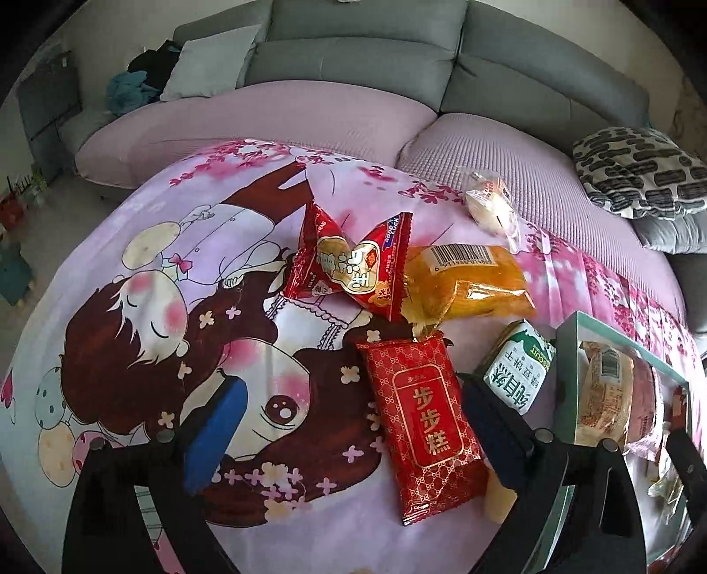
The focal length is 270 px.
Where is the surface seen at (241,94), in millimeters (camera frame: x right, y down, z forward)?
(-331, -625, 579)

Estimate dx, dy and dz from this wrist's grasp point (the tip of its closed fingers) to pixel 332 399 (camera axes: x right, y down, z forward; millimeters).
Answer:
(-12, 23, 25)

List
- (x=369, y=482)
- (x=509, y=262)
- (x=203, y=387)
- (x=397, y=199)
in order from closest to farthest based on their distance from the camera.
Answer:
(x=369, y=482), (x=203, y=387), (x=509, y=262), (x=397, y=199)

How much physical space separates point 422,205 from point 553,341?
18.7 centimetres

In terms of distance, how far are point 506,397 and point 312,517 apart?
0.132 metres

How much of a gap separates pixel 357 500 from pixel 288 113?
0.629 metres

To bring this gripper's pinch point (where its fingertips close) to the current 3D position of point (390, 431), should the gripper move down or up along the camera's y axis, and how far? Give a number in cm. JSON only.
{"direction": "down", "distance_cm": 3.6}

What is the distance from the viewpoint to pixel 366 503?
0.399 ft

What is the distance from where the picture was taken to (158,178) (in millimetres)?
276

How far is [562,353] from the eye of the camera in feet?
0.551

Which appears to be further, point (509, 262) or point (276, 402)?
point (509, 262)

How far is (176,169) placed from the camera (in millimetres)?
289

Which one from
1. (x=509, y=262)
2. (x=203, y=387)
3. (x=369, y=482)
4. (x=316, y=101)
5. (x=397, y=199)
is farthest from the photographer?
(x=316, y=101)

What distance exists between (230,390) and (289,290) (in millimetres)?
105

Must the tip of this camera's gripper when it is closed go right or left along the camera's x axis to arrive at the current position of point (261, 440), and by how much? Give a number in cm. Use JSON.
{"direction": "left", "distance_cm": 5.3}

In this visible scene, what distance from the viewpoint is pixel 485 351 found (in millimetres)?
179

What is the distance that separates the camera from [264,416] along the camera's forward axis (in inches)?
5.76

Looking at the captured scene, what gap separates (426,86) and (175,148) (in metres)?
0.745

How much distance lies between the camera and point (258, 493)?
4.69 inches

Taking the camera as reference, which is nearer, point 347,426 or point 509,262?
point 347,426

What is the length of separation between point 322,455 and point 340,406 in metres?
0.032

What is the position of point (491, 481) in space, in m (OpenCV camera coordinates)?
(0.082, 0.104, 0.118)

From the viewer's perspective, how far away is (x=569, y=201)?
324 mm

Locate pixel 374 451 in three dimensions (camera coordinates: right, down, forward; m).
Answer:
(0.013, 0.085, 0.139)

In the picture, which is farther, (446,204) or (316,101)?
(316,101)

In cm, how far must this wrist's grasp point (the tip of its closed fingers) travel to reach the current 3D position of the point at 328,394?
3.7

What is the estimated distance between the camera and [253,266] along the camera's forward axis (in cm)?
20.0
